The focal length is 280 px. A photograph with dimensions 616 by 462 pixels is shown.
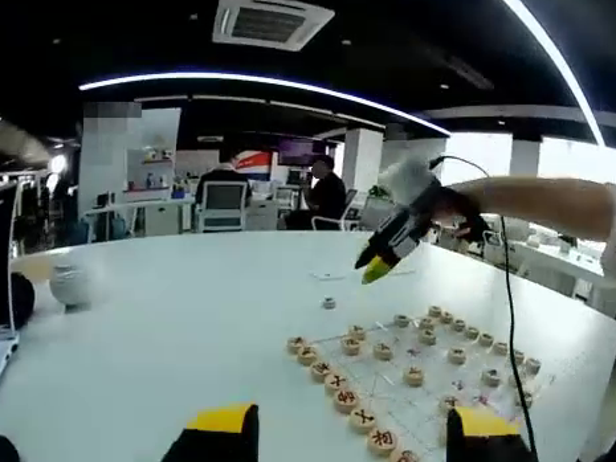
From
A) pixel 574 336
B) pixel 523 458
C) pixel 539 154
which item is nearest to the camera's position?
pixel 523 458

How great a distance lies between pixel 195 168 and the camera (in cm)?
558.7

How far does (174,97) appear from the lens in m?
4.226

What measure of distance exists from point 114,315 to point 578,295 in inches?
175.76

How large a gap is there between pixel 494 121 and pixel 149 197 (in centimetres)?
542.8

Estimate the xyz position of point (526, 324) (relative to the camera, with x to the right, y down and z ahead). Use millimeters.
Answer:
(440, 173, 413)

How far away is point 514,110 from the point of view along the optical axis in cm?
299.8

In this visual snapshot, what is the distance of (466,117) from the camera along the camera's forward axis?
4026 mm

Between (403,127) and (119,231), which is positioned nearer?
(119,231)

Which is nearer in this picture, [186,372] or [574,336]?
[186,372]

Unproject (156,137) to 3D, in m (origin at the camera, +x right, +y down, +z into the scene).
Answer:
(-2.182, -1.432, 3.458)

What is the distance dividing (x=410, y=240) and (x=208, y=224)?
8.552 feet

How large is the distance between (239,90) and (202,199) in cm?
288.2

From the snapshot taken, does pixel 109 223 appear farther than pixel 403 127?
No

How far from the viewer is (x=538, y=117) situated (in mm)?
2720

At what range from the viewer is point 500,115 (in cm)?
331.1

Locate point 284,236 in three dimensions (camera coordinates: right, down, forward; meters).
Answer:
(-0.090, 0.019, 1.060)

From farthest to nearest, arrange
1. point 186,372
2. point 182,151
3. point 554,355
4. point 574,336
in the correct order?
point 182,151
point 574,336
point 554,355
point 186,372

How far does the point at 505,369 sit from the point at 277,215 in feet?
10.247

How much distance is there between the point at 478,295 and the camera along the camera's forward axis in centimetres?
56.7

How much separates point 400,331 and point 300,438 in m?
0.255

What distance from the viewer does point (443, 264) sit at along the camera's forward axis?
0.844m

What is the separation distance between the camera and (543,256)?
1.628 m
